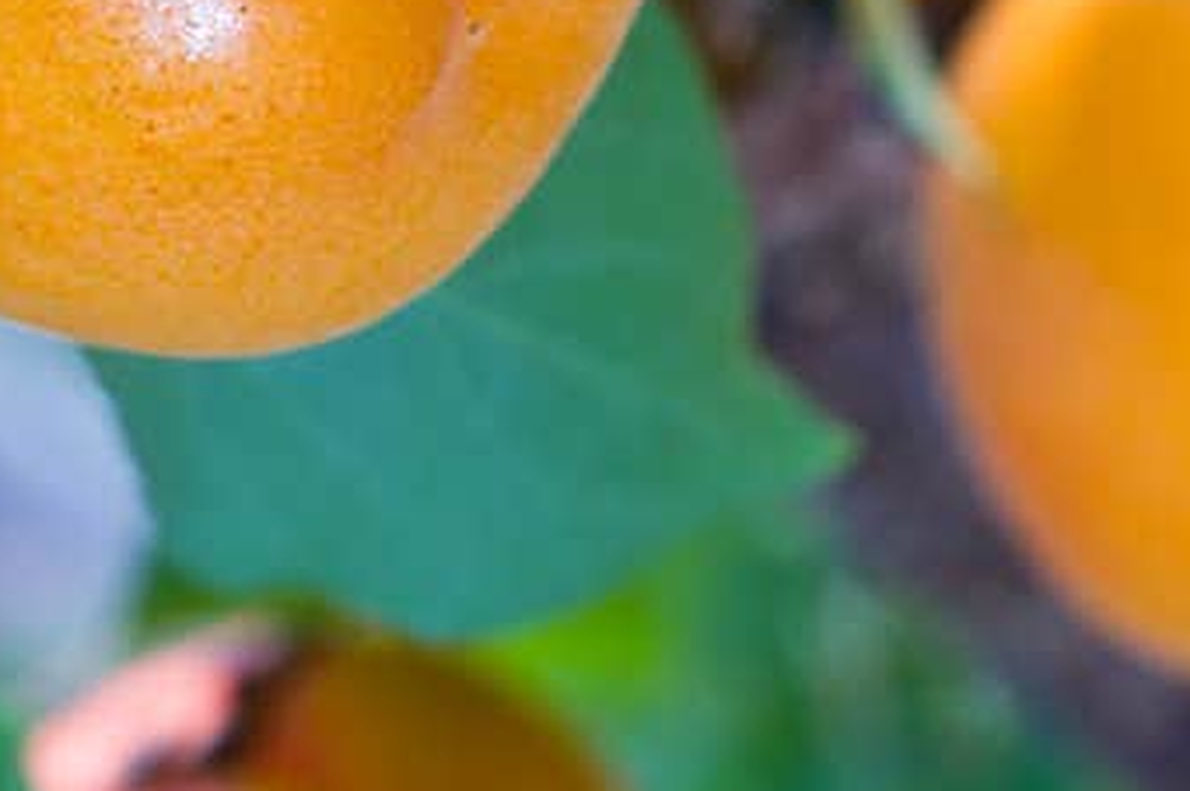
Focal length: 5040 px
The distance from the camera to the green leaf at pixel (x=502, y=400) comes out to 265 mm.
